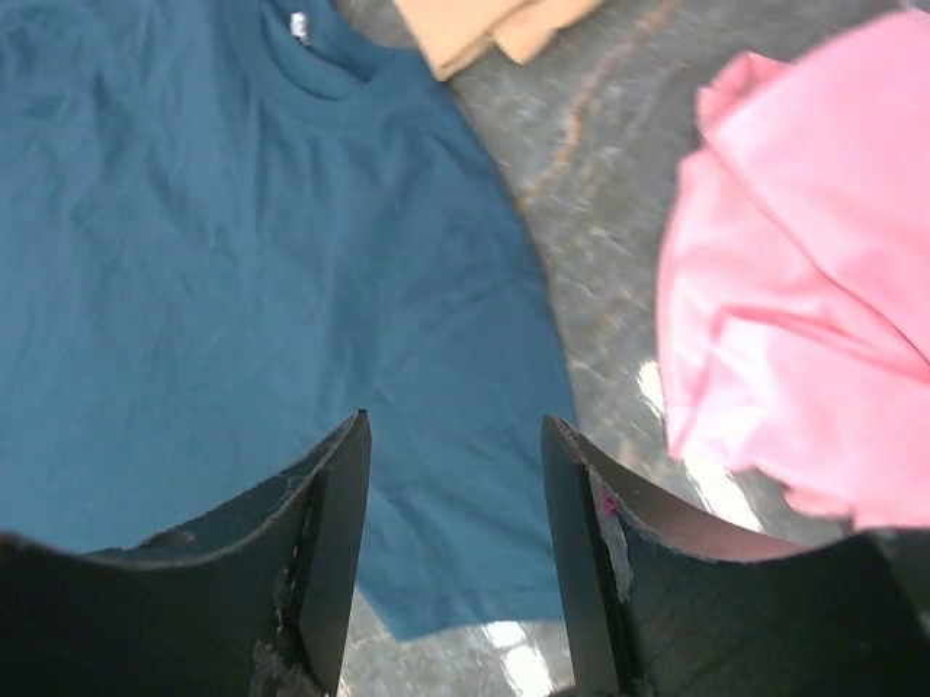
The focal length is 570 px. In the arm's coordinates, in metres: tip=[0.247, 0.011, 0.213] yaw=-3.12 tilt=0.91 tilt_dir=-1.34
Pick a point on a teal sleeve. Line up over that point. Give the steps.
Teal sleeve: at (458, 516)
Where the gripper would land: (546, 388)
Gap right in the image ≈ -0.056 m
Gap up in the image ≈ -0.082 m
Image right, in the arm's axes = (cos(yaw), sin(yaw)) = (cos(-3.12), sin(-3.12)) = (-1.000, -0.022)
Image up, in the arm's axes = (-sin(yaw), cos(yaw)) = (0.022, -1.000)
Move = gap right × image right + gap up × image up = -0.056 × (-1.000, -0.022) + (-0.082) × (0.022, -1.000) = (0.054, 0.083) m
New position = tip + move = (0.247, 0.011) + (0.054, 0.083) = (0.301, 0.094) m
Length of the move = √(0.054² + 0.083²) = 0.099 m
Lined up before moving (within 0.02 m)? 0.099 ≥ 0.02, so no
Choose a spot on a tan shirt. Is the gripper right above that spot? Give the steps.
Tan shirt: at (480, 26)
Where the gripper would land: (546, 388)
Gap right in the image ≈ -0.032 m
Gap up in the image ≈ 0.213 m
Image right, in the arm's axes = (cos(yaw), sin(yaw)) = (cos(-3.12), sin(-3.12)) = (-1.000, -0.022)
Image up, in the arm's axes = (-sin(yaw), cos(yaw)) = (0.022, -1.000)
Move = gap right × image right + gap up × image up = -0.032 × (-1.000, -0.022) + 0.213 × (0.022, -1.000) = (0.037, -0.212) m
New position = tip + move = (0.247, 0.011) + (0.037, -0.212) = (0.284, -0.201) m
Length of the move = √(0.037² + (-0.212)²) = 0.215 m
Lined up (within 0.02 m)? 0.215 ≥ 0.02, so no
